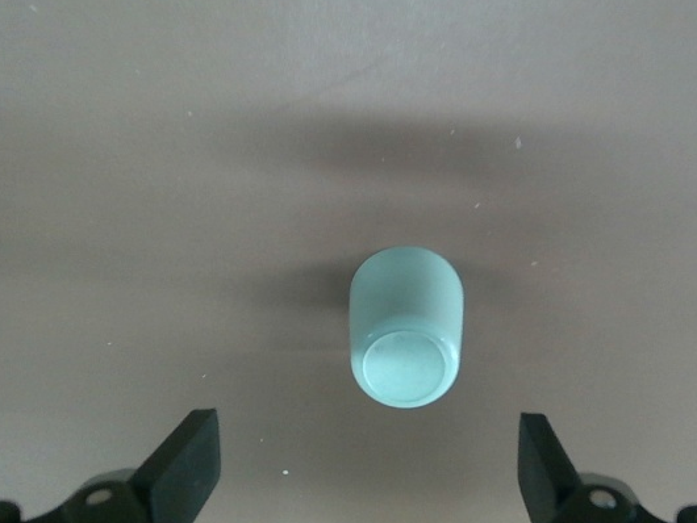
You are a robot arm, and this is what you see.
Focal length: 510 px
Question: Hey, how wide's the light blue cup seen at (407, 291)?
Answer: 6.3 cm

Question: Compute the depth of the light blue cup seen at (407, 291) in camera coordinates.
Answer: 28.2 cm

